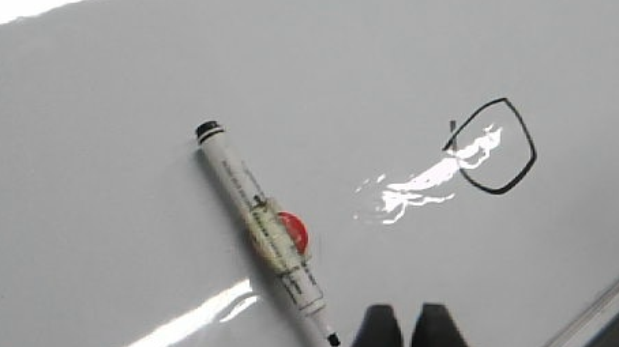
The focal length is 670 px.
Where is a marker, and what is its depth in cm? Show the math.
Location: (276, 244)
Edges: (198, 126), (325, 301)
Size in pixels = √((325 - 198)² + (301 - 126)²) = 216 px
Real size ≈ 11.5 cm
Depth = focal length × real size / size in pixels = 670 × 11.5 / 216 = 35.7 cm
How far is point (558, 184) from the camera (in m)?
0.483
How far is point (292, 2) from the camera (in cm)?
42.3
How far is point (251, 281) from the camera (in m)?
0.353
